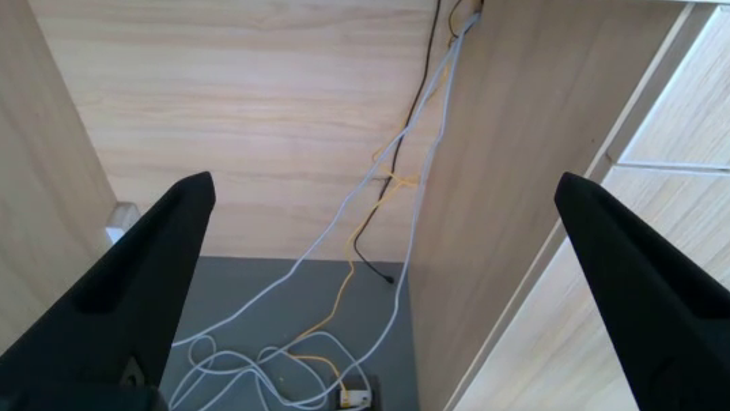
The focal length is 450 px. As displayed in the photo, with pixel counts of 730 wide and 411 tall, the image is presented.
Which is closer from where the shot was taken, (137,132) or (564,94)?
(564,94)

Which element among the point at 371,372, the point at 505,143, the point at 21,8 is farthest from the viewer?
the point at 371,372

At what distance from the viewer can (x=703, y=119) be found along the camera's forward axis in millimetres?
347

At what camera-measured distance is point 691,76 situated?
0.32 m

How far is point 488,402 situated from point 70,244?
875 millimetres

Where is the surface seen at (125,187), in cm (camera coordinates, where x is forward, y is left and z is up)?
(111.6, 58.1, 4.4)

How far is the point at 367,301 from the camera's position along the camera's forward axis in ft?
4.03

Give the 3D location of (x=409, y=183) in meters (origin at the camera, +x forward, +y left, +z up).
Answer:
(1.087, -0.104, 0.051)

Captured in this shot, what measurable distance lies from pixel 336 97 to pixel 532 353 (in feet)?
1.92

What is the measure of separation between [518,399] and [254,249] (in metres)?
0.78

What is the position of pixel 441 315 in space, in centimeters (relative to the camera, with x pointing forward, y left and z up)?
(92.5, -15.0, -21.8)

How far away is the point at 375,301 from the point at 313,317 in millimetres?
169

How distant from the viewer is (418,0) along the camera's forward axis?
79.7 cm

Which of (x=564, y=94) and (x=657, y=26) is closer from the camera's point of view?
(x=657, y=26)

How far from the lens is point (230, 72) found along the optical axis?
0.90 meters

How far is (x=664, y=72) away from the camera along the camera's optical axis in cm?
33.3

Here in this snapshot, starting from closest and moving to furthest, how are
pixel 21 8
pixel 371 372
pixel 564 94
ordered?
pixel 564 94 → pixel 21 8 → pixel 371 372

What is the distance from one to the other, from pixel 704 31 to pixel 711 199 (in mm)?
175

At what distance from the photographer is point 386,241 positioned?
1245 mm

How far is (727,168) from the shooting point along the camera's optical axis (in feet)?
1.26

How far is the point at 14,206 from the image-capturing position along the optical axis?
31.34 inches

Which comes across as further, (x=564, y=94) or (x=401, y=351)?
(x=401, y=351)

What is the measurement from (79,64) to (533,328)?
92.2 cm
